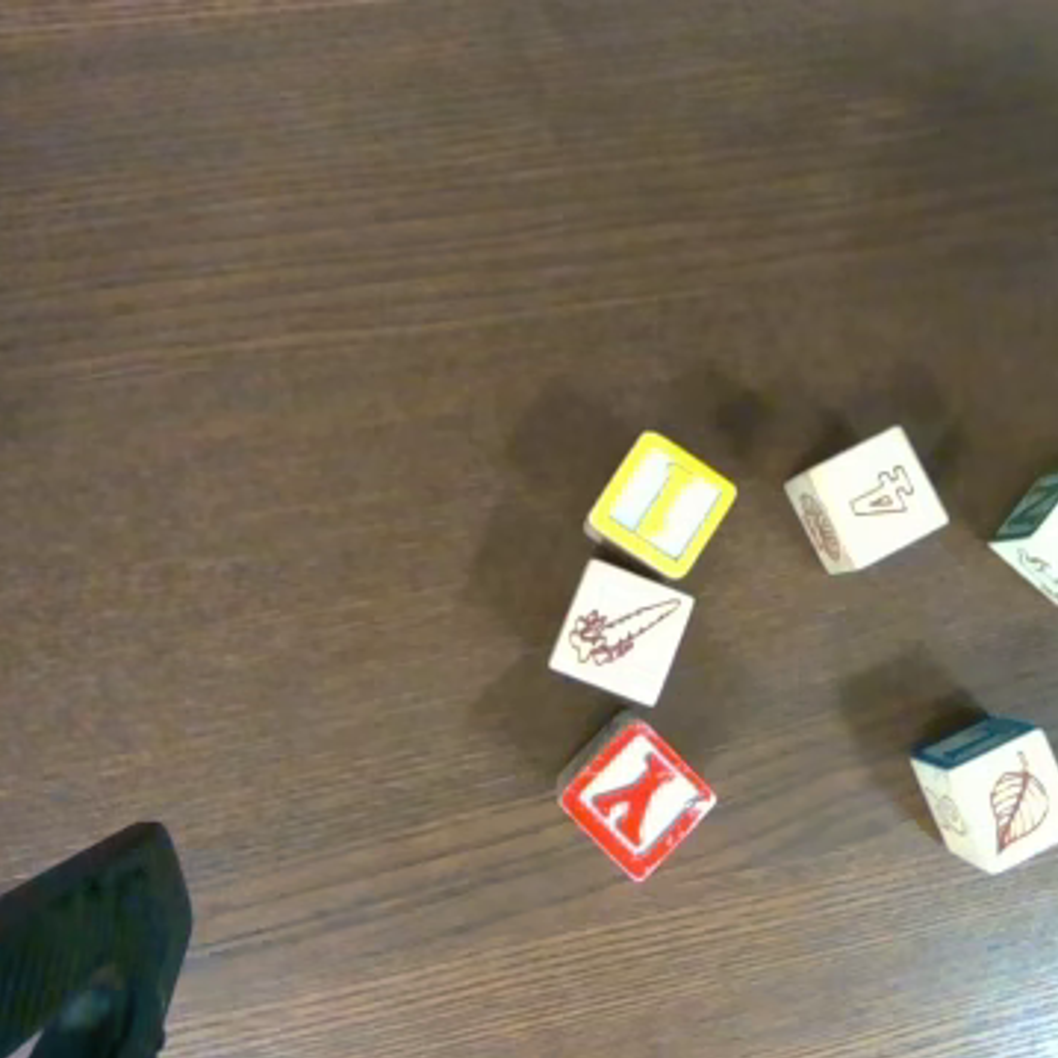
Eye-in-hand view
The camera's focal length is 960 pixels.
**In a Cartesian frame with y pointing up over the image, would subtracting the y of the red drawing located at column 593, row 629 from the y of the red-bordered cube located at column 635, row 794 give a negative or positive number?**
Negative

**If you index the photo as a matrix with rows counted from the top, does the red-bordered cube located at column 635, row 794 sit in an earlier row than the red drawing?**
No

